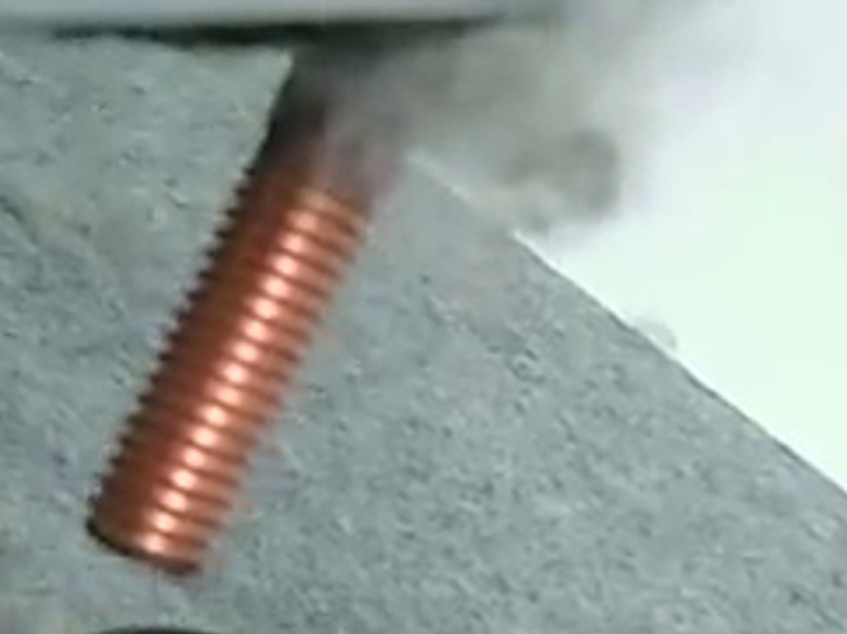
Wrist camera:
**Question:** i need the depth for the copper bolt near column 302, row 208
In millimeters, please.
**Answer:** I'd estimate 110 mm.

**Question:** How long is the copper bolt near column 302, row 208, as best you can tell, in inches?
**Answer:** close to 1.3 in

